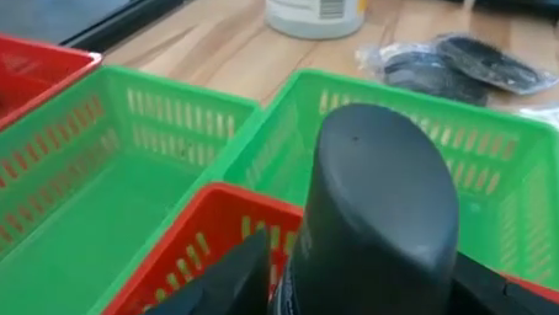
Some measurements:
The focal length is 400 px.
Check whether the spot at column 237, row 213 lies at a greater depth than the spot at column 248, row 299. Yes.
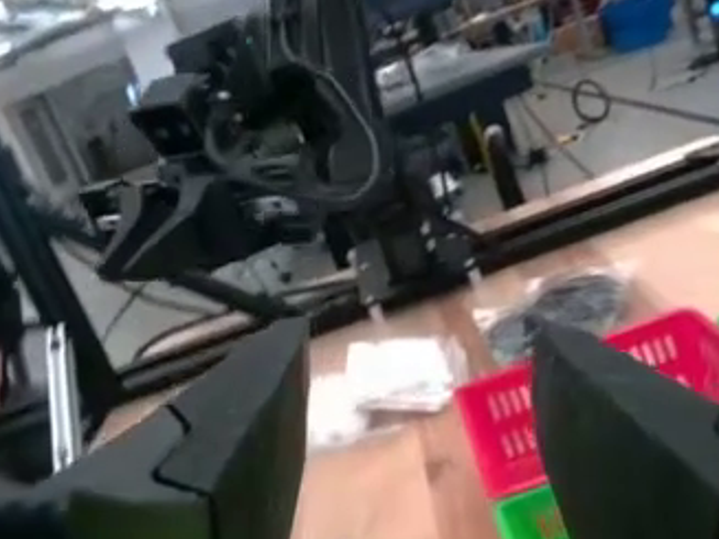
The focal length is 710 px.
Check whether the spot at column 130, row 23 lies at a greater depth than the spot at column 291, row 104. Yes.
